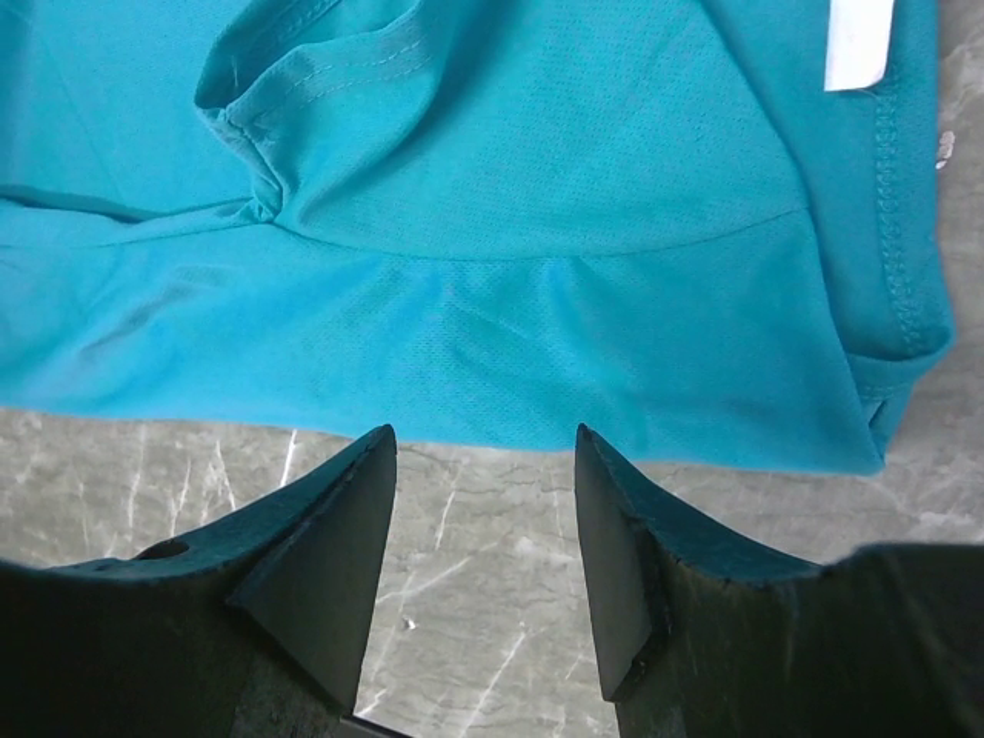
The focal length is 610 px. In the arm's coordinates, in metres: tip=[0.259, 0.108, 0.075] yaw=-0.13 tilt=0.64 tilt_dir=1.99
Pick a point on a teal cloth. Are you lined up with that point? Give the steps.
Teal cloth: pixel (463, 222)
Where the gripper would land if it went straight down: (554, 367)
Gap right in the image ~ -0.034 m
Gap up in the image ~ 0.046 m
Image right, in the arm's axes = (cos(yaw), sin(yaw)) = (cos(-0.13), sin(-0.13)) = (0.992, -0.130)
Image up, in the arm's axes = (-sin(yaw), cos(yaw)) = (0.130, 0.992)
Move = gap right * image right + gap up * image up = -0.034 * (0.992, -0.130) + 0.046 * (0.130, 0.992) = (-0.028, 0.050) m
Goal = tip + move = (0.259, 0.108) + (-0.028, 0.050) = (0.231, 0.158) m
Distance to move = sqrt((-0.028)**2 + 0.050**2) = 0.057 m
Lined up (within 0.02 m)? 0.057 >= 0.02, so no
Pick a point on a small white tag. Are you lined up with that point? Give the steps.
Small white tag: pixel (858, 34)
Where the gripper would land if it went straight down: (554, 367)
Gap right in the image ~ 0.073 m
Gap up in the image ~ 0.094 m
Image right, in the arm's axes = (cos(yaw), sin(yaw)) = (cos(-0.13), sin(-0.13)) = (0.992, -0.130)
Image up, in the arm's axes = (-sin(yaw), cos(yaw)) = (0.130, 0.992)
Move = gap right * image right + gap up * image up = 0.073 * (0.992, -0.130) + 0.094 * (0.130, 0.992) = (0.085, 0.084) m
Goal = tip + move = (0.259, 0.108) + (0.085, 0.084) = (0.344, 0.192) m
Distance to move = sqrt(0.085**2 + 0.084**2) = 0.120 m
Lined up (within 0.02 m)? 0.120 >= 0.02, so no
